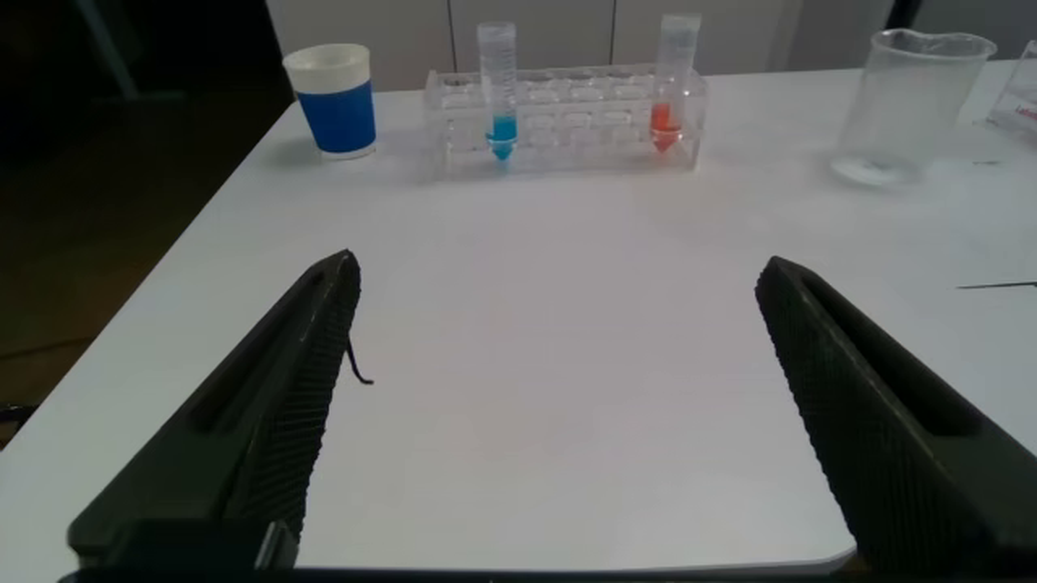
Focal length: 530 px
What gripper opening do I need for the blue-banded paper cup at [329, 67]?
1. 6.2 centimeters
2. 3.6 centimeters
1.
